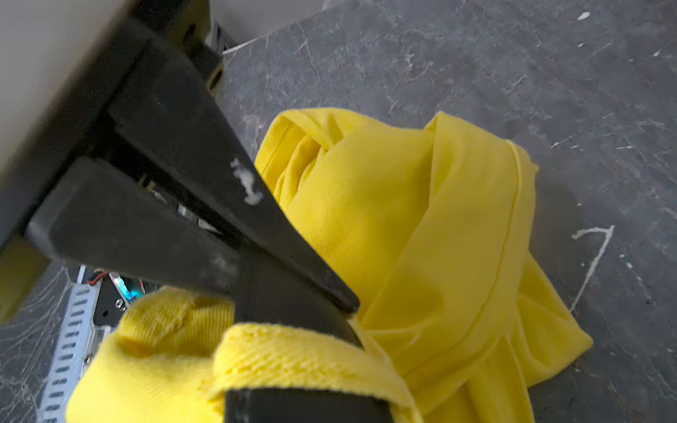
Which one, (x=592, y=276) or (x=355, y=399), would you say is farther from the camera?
(x=592, y=276)

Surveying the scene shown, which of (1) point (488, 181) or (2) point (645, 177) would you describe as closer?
(1) point (488, 181)

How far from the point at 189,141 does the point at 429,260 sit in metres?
0.160

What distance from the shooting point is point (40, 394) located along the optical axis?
0.358 m

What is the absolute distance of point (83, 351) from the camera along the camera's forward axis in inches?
14.42

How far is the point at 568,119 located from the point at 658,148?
0.062 metres

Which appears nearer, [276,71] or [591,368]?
[591,368]

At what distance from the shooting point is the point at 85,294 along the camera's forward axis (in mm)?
404

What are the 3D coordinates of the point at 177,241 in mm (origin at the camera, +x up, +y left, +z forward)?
(-7, 38, 97)

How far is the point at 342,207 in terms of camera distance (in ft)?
0.857

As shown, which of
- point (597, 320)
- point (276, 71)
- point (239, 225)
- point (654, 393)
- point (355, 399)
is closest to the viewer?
point (355, 399)

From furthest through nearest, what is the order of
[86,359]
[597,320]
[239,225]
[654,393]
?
[86,359] → [597,320] → [654,393] → [239,225]

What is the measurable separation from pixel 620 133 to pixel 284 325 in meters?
0.325

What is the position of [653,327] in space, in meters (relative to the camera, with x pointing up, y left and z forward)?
(-0.064, -0.183, 0.243)

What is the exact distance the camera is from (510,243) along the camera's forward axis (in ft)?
0.773

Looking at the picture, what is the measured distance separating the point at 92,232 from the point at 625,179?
32.7 cm

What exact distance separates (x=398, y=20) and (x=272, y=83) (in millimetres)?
150

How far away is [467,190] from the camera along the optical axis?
246 millimetres

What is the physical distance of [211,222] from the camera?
109 millimetres

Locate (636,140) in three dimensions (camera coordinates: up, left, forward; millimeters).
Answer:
(44, -210, 312)

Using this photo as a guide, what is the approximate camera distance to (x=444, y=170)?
0.257 m

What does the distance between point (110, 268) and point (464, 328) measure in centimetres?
17.7

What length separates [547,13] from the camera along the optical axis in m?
0.411
